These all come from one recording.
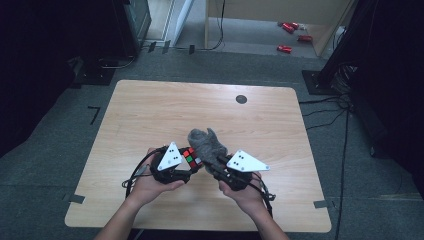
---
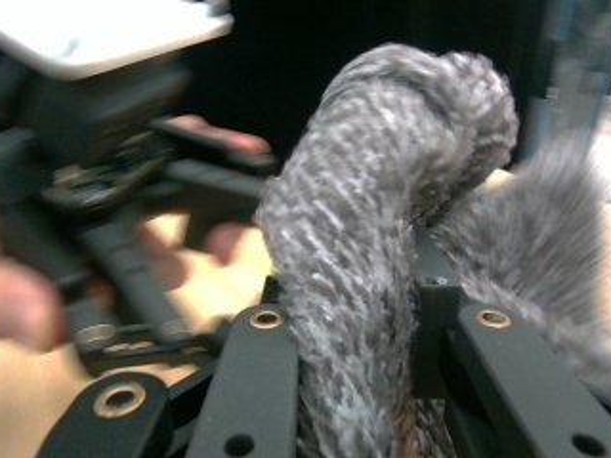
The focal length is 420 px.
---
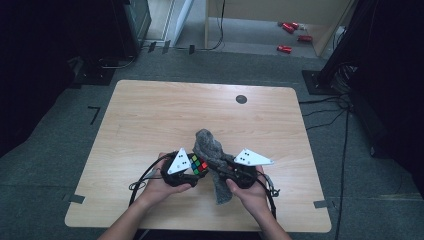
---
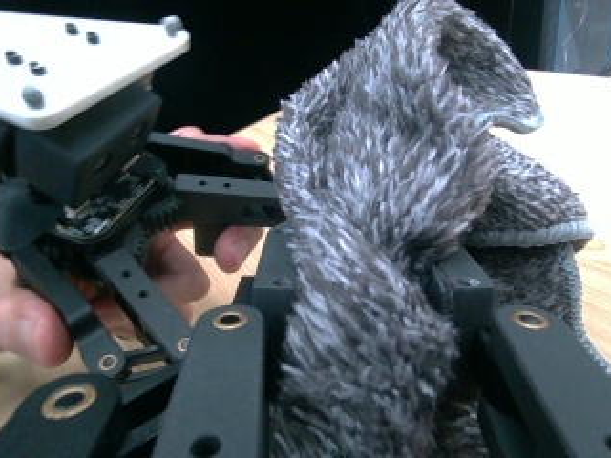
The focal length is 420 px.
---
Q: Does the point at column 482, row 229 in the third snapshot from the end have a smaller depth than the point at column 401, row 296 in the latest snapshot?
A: no
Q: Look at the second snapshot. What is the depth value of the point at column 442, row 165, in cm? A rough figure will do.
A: 9
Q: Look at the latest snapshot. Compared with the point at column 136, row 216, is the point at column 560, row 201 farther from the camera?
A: no
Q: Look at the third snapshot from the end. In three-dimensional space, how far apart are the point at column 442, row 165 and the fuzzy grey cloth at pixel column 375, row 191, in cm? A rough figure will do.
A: 2
